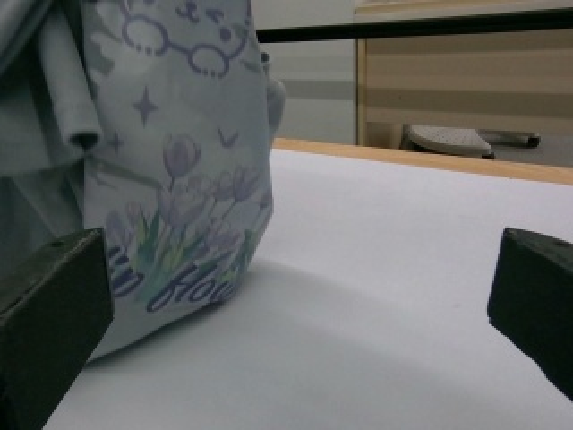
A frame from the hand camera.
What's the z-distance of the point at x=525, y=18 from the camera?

92.2 cm

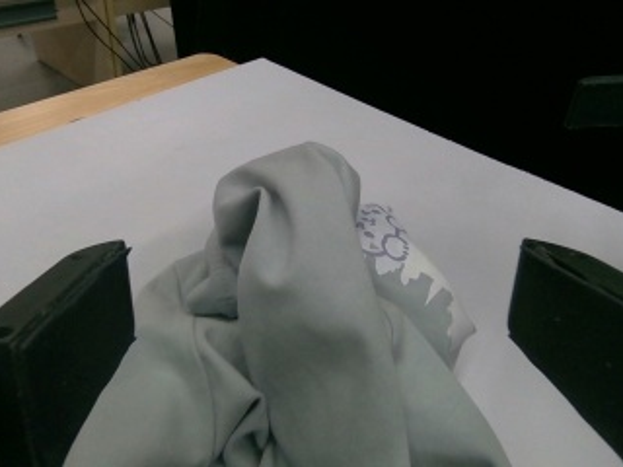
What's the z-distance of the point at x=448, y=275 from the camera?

31.2 cm

